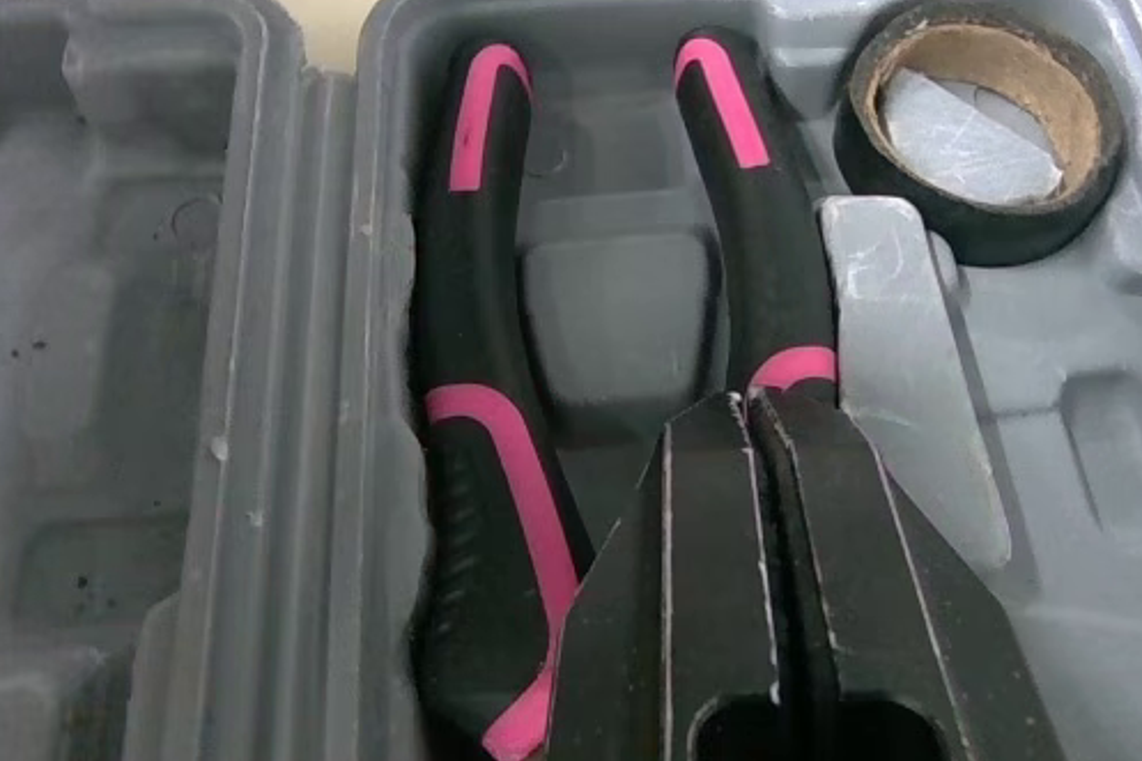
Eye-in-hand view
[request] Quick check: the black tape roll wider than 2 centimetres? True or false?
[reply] true
